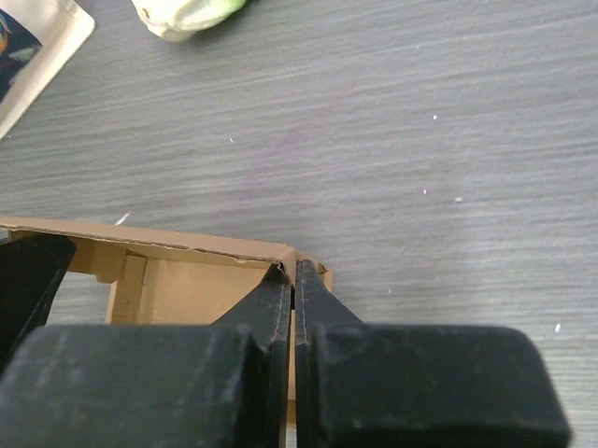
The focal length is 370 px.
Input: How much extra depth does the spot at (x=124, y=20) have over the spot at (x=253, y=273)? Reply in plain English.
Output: 5.6 inches, approximately.
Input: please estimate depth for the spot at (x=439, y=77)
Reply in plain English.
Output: It's roughly 10.5 inches from the lens.
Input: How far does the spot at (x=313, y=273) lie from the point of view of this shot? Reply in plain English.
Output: Roughly 4.9 inches from the viewpoint.
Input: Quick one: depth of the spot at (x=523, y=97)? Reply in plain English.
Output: Roughly 9.7 inches from the viewpoint.
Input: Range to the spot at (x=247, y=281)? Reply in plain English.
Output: I'd estimate 9.0 inches.
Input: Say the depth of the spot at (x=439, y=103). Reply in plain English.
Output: About 10.2 inches from the camera.
